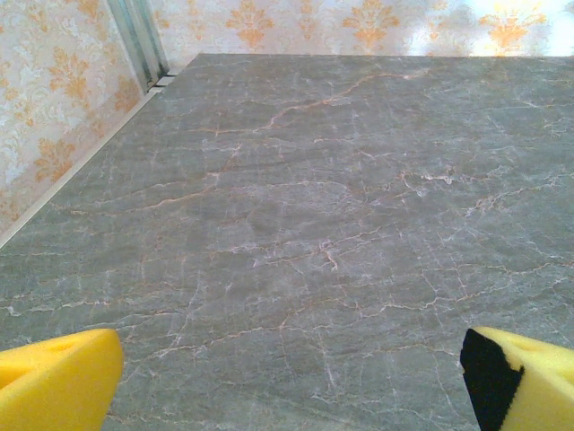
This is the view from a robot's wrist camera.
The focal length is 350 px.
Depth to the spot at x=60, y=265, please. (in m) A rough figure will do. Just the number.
0.23
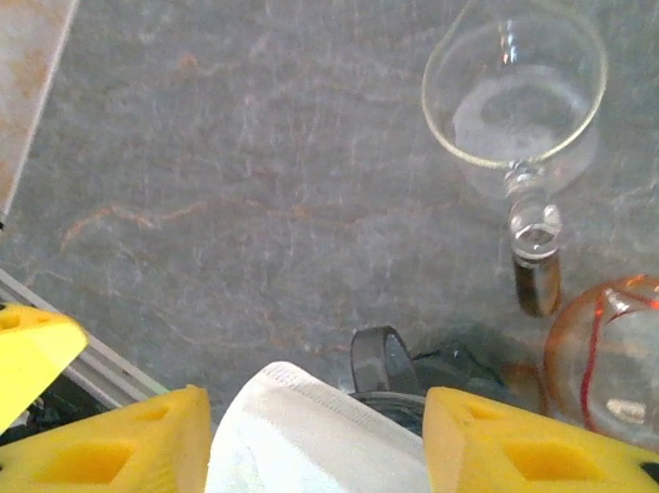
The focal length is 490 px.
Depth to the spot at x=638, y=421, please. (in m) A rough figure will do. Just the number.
0.28
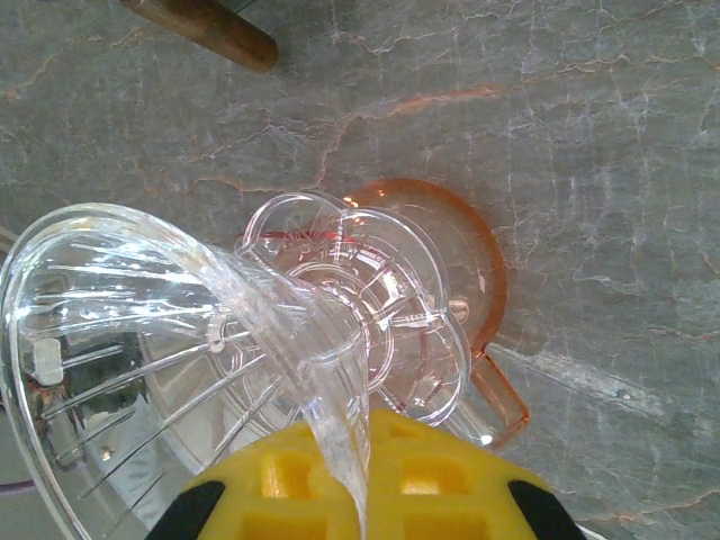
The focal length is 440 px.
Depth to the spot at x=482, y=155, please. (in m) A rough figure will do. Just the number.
0.21
